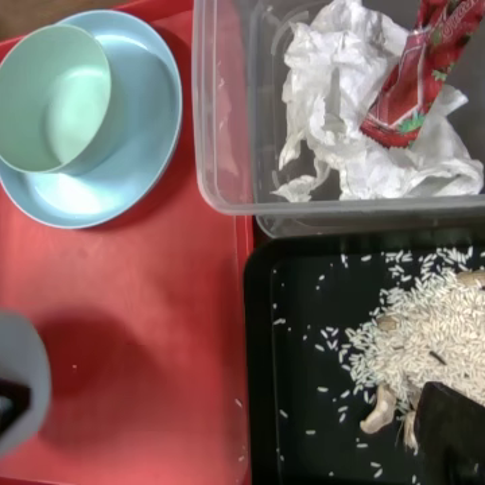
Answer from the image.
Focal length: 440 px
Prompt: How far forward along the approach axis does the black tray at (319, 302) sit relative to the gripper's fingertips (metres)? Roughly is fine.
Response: 0.18 metres

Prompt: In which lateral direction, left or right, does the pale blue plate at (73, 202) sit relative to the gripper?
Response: left

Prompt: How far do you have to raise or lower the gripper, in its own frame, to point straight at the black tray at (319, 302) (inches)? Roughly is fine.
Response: down by 4 inches

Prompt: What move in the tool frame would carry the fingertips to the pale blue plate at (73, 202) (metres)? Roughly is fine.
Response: left by 0.11 metres, down by 0.05 metres, forward by 0.28 metres

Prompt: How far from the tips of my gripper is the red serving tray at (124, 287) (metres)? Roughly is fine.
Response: 0.26 metres

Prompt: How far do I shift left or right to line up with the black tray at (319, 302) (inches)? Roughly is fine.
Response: right by 3 inches

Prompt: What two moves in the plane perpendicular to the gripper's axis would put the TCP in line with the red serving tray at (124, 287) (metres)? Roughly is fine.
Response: left by 0.07 metres, down by 0.11 metres

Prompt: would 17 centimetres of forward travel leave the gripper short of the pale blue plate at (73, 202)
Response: yes

